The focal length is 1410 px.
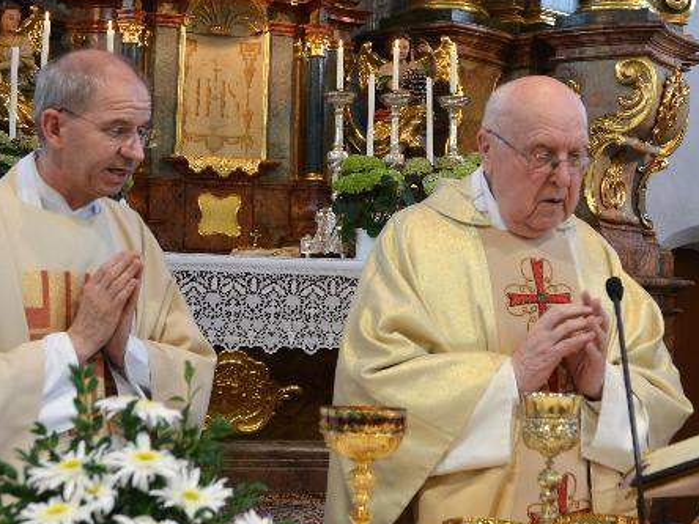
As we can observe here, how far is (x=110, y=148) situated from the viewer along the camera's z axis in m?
3.36

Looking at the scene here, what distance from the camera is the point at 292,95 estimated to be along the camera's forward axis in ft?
23.1

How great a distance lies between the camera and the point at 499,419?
3.21 metres

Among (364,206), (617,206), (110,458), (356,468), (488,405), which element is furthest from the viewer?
(617,206)

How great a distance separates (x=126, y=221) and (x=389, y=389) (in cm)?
84

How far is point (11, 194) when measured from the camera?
3.47 m

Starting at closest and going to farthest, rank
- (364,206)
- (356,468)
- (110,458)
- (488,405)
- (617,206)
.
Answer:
1. (110,458)
2. (356,468)
3. (488,405)
4. (364,206)
5. (617,206)

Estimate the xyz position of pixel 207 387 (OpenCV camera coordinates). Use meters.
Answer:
(-0.35, 0.31, 3.46)

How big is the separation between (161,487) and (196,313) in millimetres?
3876

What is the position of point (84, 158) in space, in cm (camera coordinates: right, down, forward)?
(-63, -25, 338)

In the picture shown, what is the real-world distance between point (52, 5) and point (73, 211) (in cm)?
426

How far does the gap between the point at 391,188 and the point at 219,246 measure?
1.40 m

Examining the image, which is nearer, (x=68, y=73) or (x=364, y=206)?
(x=68, y=73)

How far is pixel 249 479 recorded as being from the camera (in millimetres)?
6477

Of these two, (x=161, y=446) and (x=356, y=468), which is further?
(x=356, y=468)

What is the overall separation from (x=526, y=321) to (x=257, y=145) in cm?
361

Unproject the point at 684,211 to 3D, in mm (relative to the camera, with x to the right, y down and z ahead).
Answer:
(2352, -356, 9800)

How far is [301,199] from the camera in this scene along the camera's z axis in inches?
277

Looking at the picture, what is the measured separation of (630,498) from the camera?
345 cm

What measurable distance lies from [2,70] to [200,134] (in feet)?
3.33

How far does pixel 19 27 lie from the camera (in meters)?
6.95

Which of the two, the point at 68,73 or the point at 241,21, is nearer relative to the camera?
the point at 68,73

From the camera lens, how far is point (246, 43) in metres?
7.03
